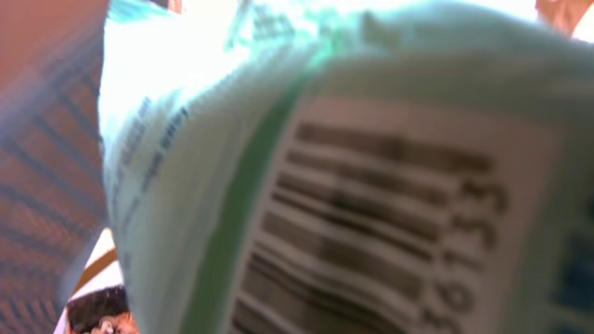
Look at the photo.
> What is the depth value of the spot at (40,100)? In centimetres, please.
around 31.5 cm
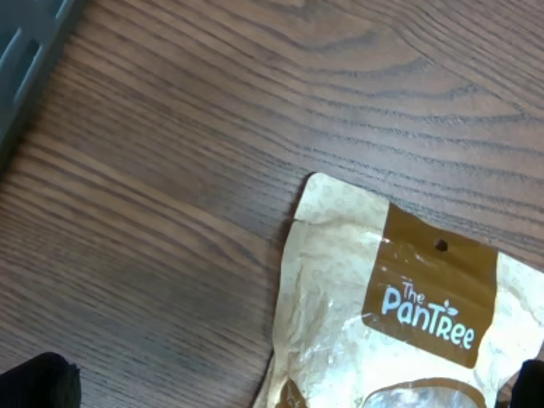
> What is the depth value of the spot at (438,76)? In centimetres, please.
around 23.7 cm
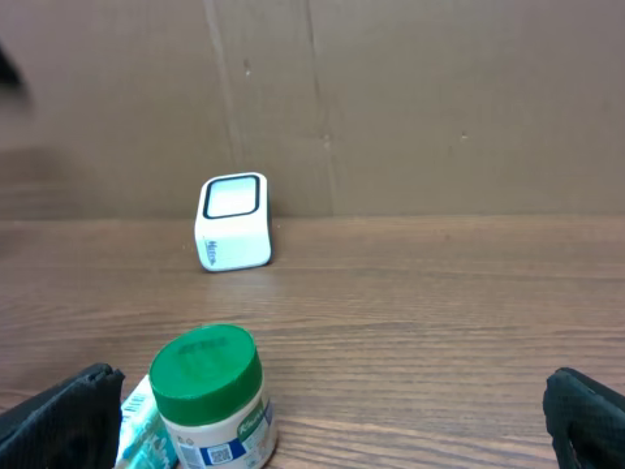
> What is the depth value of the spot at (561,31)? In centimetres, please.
around 47.5 cm
